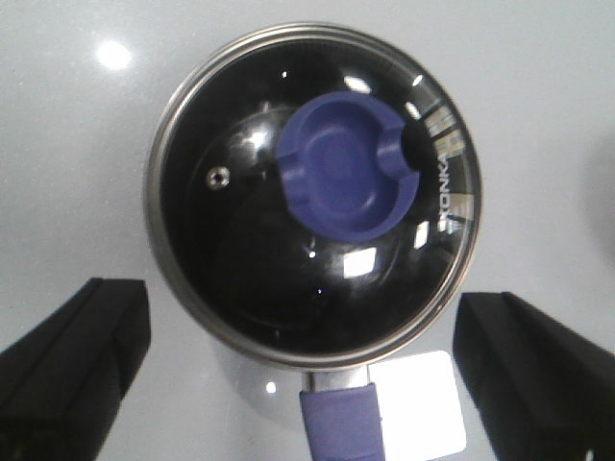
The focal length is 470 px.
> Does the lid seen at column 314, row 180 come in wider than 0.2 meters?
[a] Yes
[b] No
b
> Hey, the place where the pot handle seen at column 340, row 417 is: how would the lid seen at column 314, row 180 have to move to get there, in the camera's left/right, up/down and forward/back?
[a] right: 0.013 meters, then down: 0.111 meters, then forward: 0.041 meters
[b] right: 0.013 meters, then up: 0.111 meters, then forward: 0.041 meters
a
